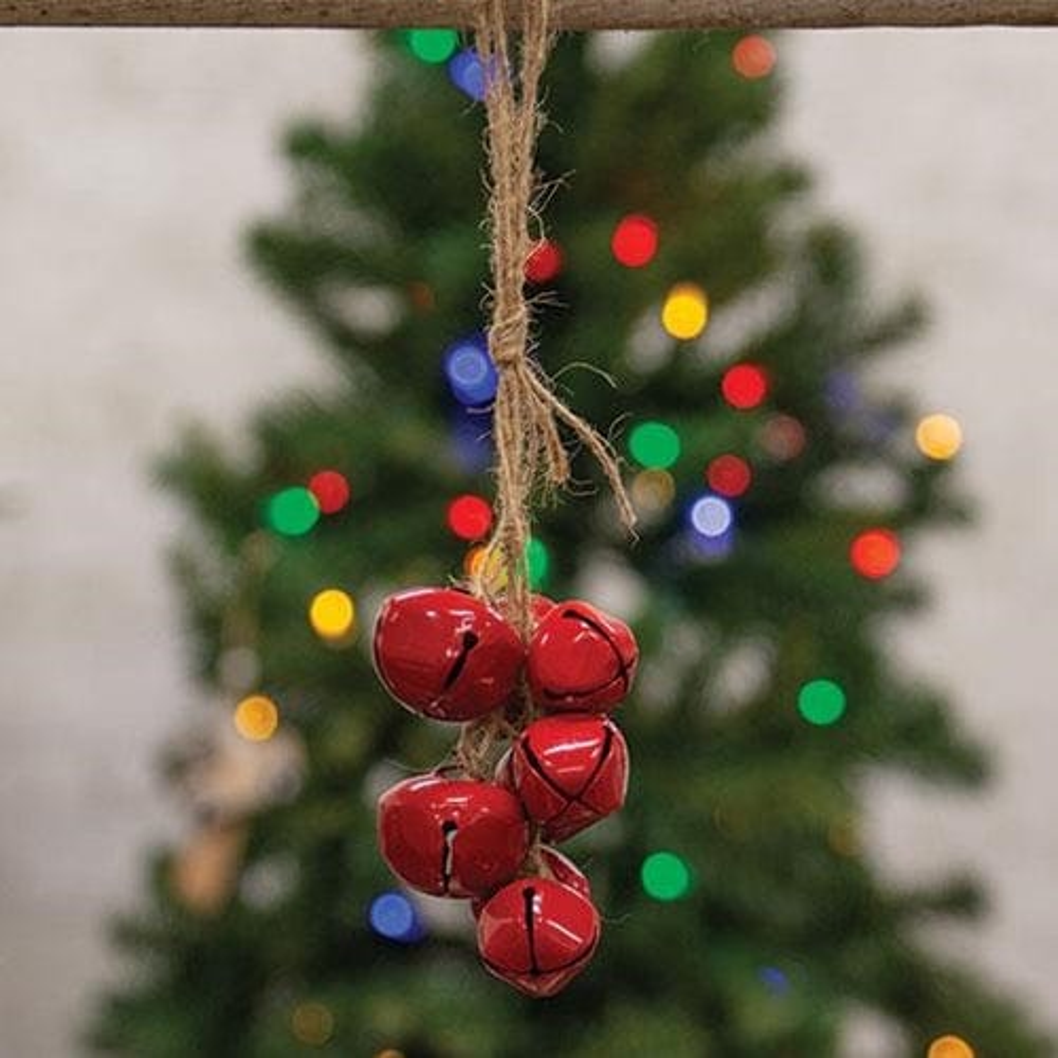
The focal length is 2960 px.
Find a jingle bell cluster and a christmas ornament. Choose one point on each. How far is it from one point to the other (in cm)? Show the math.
Jingle bell cluster: at (523, 783), depth ~ 64.4 cm
Christmas ornament: at (451, 834), depth ~ 64.1 cm
Offset in the image plane ~ 1.9 cm
Depth offset = 64.4 - 64.1 = 0.3 cm
Straight-line distance = sqrt(offset in the image plane**2 + depth offset**2) = sqrt(1.9**2 + 0.3**2) = 1.9 cm
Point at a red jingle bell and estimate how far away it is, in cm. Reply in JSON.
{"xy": [447, 654], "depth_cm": 63.4}
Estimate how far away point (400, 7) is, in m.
0.646
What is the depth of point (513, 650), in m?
0.647
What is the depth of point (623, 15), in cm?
64.4
